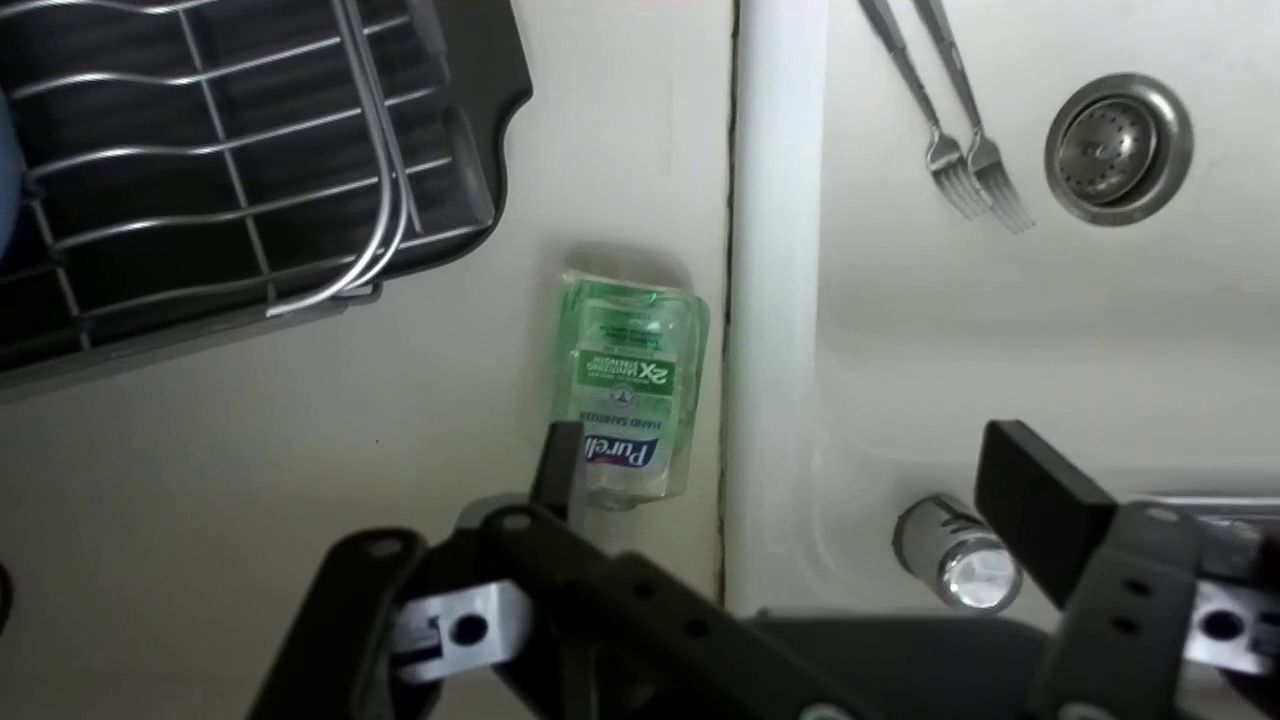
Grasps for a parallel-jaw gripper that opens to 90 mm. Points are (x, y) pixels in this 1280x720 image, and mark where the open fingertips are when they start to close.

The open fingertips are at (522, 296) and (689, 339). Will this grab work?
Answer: No

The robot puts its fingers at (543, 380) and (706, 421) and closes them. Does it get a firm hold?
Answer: Yes

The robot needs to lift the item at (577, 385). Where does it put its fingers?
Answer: [[538, 386], [714, 400]]

